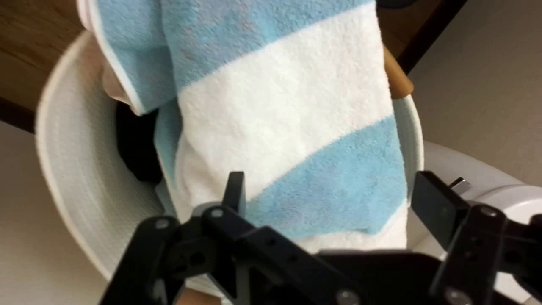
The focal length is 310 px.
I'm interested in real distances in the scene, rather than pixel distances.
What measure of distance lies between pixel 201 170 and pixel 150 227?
0.484 feet

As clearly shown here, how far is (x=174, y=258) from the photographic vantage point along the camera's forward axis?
106mm

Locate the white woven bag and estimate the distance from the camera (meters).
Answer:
[49, 148], 0.297 meters

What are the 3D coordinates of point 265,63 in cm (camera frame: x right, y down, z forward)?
(-0.6, -6.6, 22.8)

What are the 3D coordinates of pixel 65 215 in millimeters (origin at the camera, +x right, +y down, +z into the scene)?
(-210, 64, 315)

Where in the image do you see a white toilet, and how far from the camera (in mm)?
(466, 165), 534 mm

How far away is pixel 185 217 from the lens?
343 millimetres

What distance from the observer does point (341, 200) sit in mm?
273

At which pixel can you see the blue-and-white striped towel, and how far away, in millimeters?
[279,106], 241 millimeters

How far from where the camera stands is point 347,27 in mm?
231

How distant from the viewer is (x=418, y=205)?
15.5 cm

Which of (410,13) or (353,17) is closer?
(353,17)

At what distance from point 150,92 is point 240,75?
0.111 metres

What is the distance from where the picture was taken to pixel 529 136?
67.6 centimetres

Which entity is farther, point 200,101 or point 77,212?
point 77,212

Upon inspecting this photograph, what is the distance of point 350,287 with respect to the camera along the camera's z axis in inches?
2.83

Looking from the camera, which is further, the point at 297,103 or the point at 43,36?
the point at 43,36

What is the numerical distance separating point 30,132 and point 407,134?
1.086 m

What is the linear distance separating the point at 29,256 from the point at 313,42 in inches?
30.11

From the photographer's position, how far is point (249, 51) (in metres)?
0.221
